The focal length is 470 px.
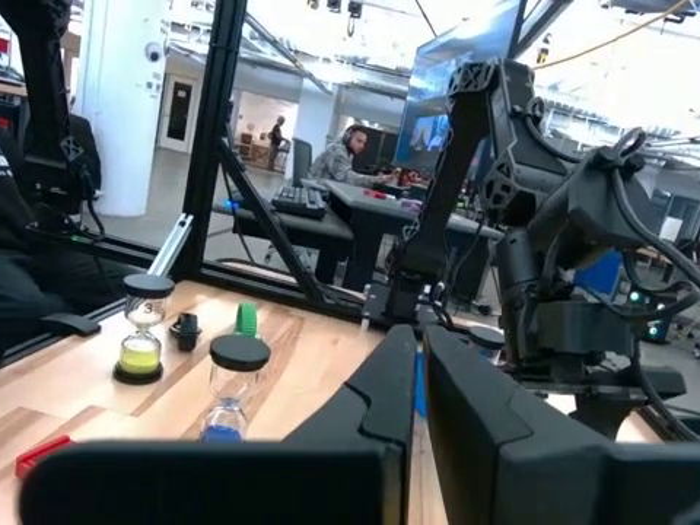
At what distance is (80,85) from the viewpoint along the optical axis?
3300 mm

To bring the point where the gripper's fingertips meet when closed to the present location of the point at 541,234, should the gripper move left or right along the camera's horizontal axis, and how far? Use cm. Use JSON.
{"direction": "right", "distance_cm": 12.5}

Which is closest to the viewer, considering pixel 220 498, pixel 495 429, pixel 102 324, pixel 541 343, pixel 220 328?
pixel 220 498

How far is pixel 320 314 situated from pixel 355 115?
12.660ft

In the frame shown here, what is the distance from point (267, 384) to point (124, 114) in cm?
344.9

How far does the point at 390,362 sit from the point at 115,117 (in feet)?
12.58

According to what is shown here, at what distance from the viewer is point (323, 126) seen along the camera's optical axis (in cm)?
437.1

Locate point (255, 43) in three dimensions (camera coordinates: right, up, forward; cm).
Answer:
(-83.2, 195.0, 426.4)

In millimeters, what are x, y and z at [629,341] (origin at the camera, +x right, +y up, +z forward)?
(185, -53, 304)

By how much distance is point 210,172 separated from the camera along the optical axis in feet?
2.50

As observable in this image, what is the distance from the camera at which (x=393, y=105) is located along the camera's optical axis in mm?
4312

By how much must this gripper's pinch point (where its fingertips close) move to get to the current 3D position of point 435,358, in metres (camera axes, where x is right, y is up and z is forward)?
(0.000, 0.001, -0.020)

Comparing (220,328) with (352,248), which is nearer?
(220,328)

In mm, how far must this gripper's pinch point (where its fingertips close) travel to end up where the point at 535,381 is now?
260

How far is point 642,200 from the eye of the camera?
309mm

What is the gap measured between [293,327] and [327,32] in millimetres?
4065

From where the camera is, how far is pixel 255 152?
433.3cm

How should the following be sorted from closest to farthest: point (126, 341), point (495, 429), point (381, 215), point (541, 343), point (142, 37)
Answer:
point (495, 429) → point (541, 343) → point (126, 341) → point (381, 215) → point (142, 37)

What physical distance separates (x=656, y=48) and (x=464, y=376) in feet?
16.32

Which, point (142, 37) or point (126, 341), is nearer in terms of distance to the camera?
point (126, 341)

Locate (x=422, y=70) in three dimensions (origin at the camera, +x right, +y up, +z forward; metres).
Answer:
(0.231, 0.611, 1.506)

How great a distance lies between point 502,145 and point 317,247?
85.3 cm

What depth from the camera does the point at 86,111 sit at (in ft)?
10.96

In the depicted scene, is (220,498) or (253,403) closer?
(220,498)

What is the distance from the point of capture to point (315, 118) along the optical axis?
14.339 ft

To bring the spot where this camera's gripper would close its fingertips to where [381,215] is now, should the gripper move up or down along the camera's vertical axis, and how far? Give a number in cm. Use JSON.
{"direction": "up", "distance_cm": 14.1}

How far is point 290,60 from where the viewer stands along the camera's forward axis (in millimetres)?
4222
